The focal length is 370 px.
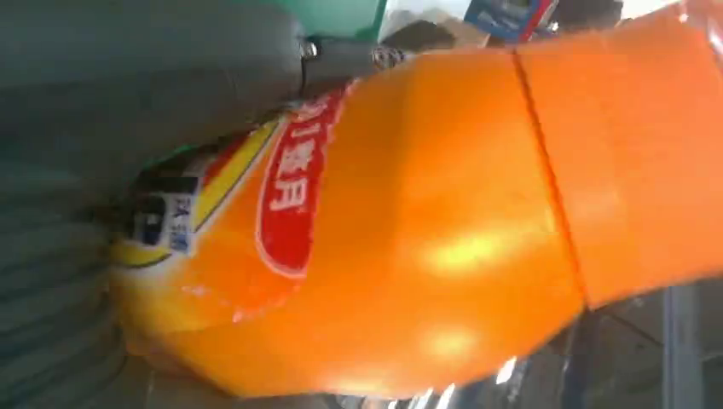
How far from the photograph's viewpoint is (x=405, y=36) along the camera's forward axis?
852mm

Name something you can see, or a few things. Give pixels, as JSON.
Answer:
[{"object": "orange bottle", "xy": [443, 222]}]
